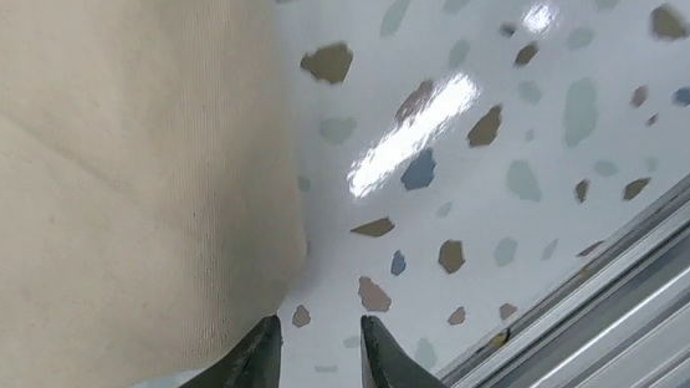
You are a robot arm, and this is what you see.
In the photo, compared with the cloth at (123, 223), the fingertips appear lower.
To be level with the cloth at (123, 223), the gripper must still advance 2.1 inches.
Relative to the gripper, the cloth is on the left.
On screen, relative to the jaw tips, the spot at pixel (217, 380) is lower.
